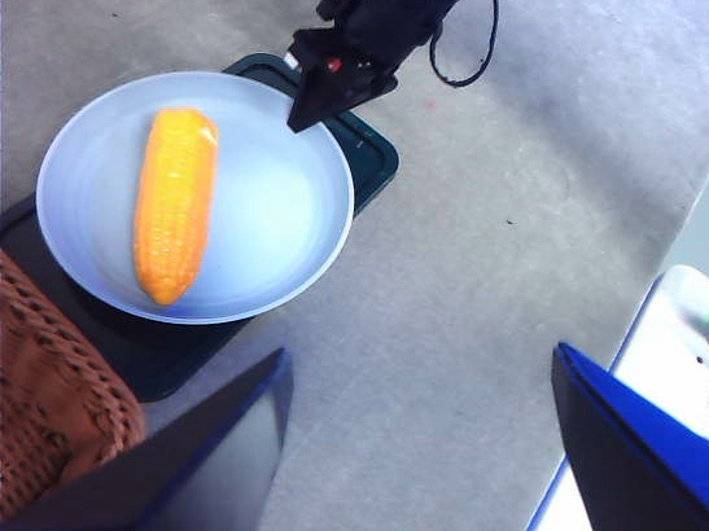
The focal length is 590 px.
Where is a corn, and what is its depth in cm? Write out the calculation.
Location: (175, 202)
Endpoints: (160, 305), (186, 108)
Apparent span = sqrt((186 - 160)**2 + (305 - 108)**2) = 199 px
True span ~ 14.1 cm
Depth = focal length * true span / apparent span = 590 * 14.1 / 199 = 41.8 cm
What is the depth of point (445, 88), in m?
0.565
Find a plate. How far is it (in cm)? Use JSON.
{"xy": [305, 235], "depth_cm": 44.0}
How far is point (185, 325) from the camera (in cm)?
38.8
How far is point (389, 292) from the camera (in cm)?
44.2
